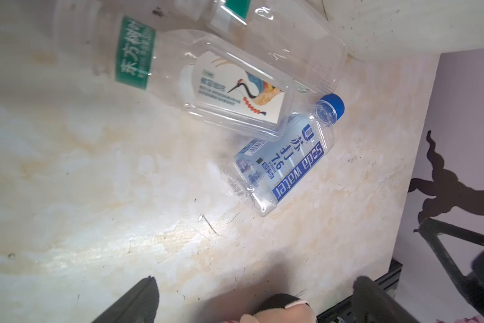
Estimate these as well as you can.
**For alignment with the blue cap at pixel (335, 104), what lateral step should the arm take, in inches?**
3.9 right

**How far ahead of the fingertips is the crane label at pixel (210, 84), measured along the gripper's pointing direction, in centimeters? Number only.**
9.7

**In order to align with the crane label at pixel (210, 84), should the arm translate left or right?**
left

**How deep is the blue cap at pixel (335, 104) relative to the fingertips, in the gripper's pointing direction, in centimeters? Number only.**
19.0

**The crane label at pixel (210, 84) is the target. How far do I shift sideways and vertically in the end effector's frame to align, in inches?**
1.1 left; 2.9 up

